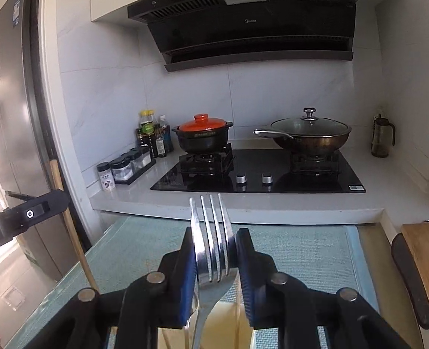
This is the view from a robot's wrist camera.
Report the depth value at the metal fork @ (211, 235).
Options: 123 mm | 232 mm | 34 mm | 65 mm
123 mm

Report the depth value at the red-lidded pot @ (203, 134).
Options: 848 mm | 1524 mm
848 mm

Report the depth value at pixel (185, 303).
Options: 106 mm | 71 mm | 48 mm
71 mm

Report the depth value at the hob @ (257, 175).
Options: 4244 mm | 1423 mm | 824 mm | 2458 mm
824 mm

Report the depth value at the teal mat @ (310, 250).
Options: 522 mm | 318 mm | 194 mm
522 mm

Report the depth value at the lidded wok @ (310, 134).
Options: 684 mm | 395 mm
684 mm

